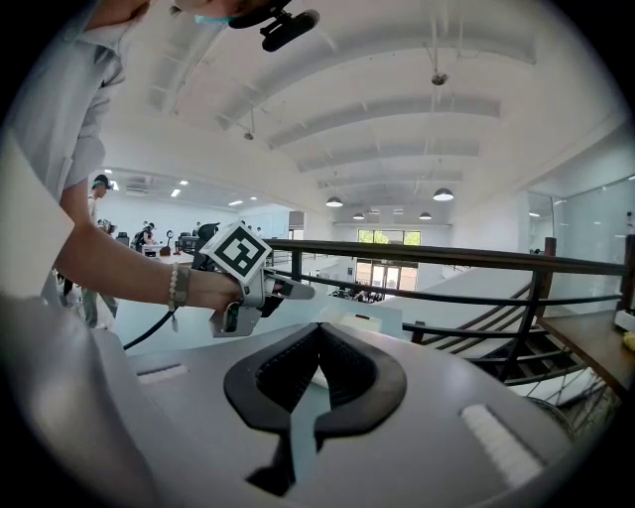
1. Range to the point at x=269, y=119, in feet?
approx. 8.9 feet
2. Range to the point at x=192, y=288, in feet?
approx. 0.6 feet
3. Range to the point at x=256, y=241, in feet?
approx. 0.7 feet
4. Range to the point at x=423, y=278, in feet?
approx. 21.1 feet
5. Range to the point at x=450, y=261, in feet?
approx. 1.8 feet
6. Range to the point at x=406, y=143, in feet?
approx. 10.4 feet
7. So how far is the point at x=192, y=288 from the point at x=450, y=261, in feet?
approx. 2.8 feet
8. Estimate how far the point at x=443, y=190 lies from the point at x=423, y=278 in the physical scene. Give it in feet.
approx. 16.6 feet
